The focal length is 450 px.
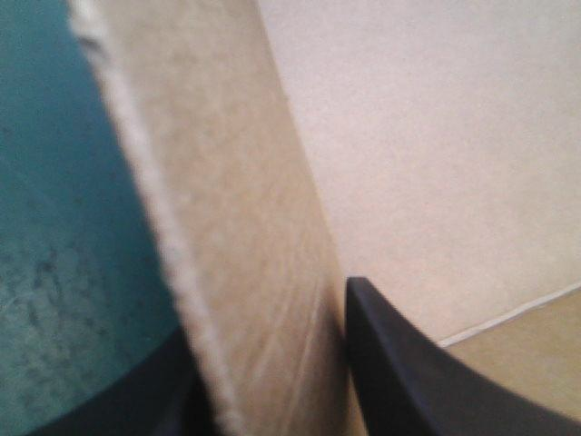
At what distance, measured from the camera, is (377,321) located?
0.092 m

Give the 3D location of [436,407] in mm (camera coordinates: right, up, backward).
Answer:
(21, -30, -63)

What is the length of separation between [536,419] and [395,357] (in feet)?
0.079

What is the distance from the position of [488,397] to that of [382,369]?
21 mm

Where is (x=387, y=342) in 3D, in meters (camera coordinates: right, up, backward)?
(0.019, -0.027, -0.084)

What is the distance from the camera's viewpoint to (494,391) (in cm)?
6.8

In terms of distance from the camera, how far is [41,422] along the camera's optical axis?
170mm

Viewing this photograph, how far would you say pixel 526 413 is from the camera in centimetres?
6.1

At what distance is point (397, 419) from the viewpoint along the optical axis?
7.3 centimetres

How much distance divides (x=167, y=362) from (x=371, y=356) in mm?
40

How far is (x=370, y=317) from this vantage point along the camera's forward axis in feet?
0.307

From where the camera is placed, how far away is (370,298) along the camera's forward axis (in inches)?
4.04

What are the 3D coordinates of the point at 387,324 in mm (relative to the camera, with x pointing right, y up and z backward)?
(20, -26, -91)

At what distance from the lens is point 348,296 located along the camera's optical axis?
0.112m

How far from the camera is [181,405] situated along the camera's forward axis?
0.217 feet
